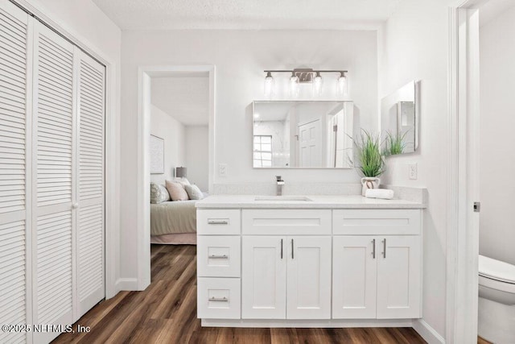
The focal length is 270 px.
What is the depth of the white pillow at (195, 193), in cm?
482.0
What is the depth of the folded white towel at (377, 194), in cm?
209.9
